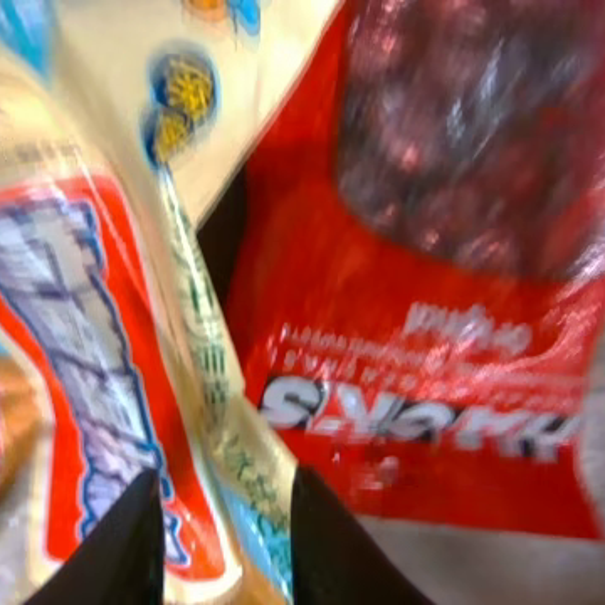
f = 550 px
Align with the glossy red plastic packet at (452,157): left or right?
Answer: My answer: right.
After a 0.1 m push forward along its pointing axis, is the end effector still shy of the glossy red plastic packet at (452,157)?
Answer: No.
